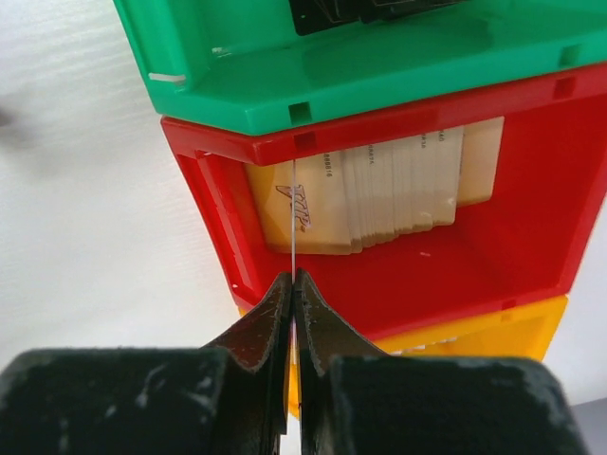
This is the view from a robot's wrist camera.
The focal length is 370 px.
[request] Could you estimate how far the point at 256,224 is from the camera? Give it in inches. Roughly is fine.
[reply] 8 inches
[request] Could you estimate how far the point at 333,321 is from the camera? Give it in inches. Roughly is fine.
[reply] 4 inches
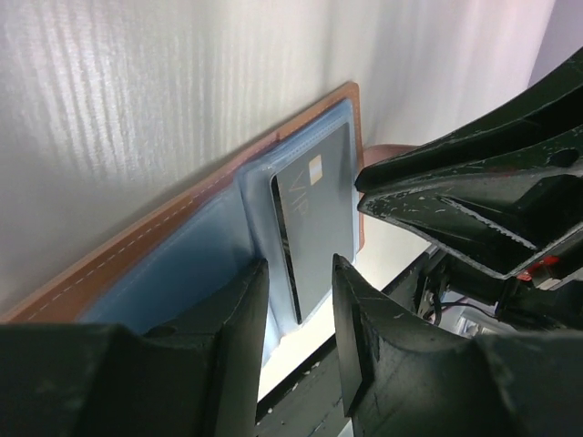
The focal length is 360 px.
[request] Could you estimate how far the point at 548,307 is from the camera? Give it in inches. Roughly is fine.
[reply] 14 inches
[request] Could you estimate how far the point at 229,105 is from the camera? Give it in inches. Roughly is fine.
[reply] 4 inches
